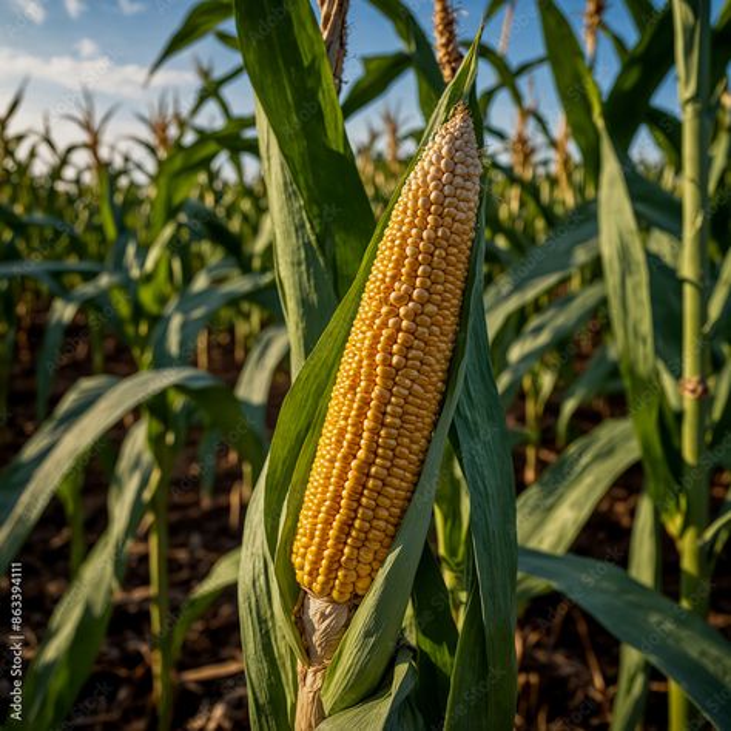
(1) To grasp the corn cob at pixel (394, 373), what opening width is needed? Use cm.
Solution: 4 cm
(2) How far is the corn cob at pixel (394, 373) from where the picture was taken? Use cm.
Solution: It's about 42 cm away.
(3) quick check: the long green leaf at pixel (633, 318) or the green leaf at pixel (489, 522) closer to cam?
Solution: The nearer one is the green leaf.
